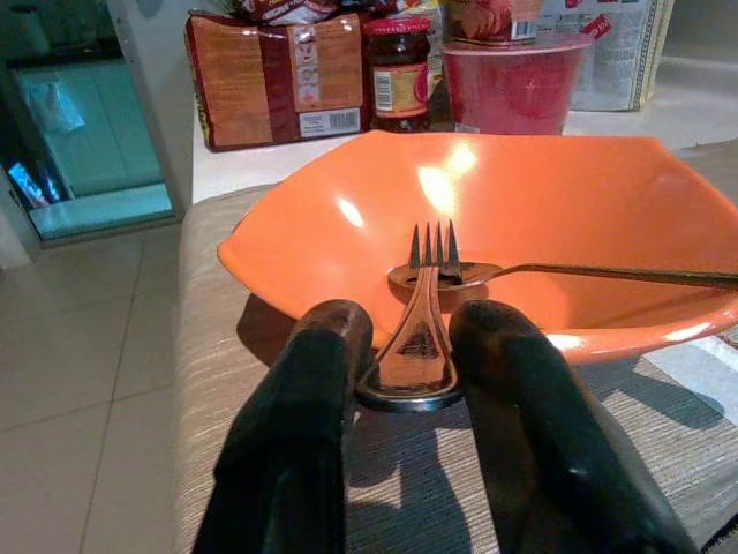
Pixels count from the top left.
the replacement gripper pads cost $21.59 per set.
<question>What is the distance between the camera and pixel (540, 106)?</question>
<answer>39 cm</answer>
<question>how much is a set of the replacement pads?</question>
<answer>a set costs $21.59.</answer>
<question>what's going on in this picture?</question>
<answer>a dark two-fingered gripper is holding a fork over an orange bowl with a spoon in it, with food packages and a jar in the background.</answer>
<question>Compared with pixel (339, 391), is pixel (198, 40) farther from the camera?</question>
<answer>yep</answer>
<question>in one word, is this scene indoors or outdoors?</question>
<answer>indoors</answer>
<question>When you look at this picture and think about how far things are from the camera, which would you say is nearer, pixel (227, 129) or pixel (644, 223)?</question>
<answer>pixel (644, 223)</answer>
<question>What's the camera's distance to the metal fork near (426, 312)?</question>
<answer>13 cm</answer>
